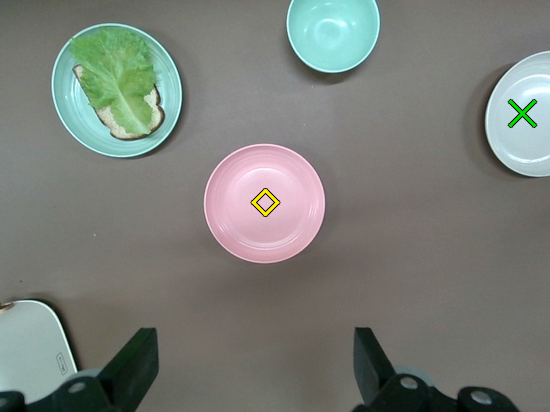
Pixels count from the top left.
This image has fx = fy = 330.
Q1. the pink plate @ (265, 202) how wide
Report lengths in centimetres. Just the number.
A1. 19.8

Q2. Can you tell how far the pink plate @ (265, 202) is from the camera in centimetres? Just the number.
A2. 56.5

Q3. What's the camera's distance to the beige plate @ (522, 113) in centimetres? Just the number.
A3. 54.3

